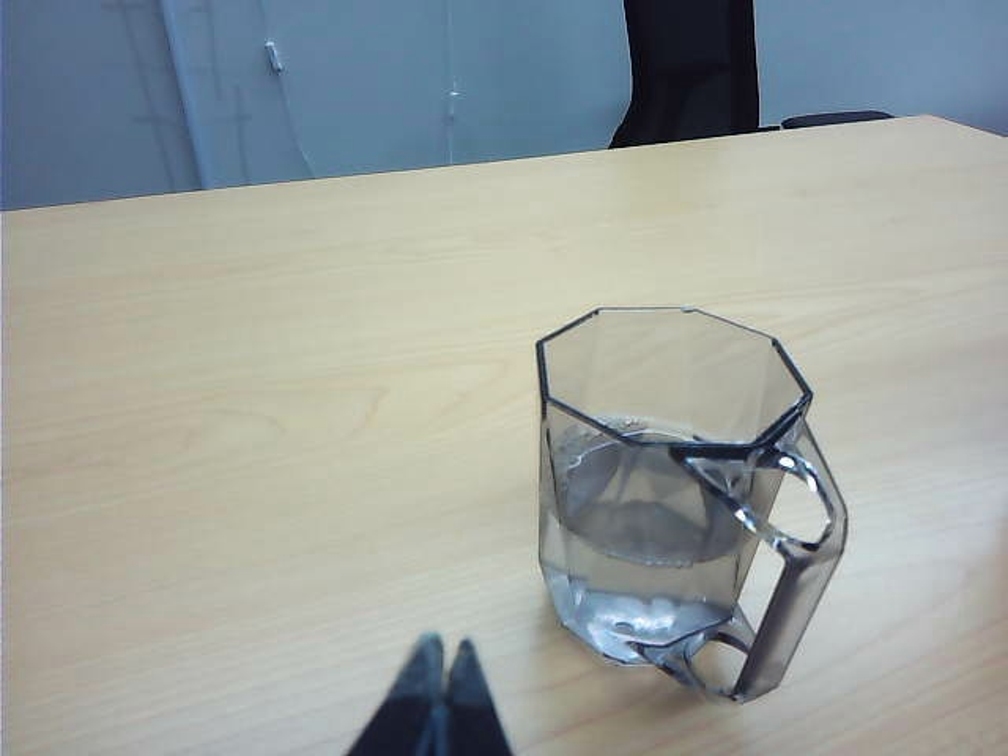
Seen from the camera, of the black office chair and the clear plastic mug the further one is the black office chair.
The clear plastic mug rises 4 in from the work surface.
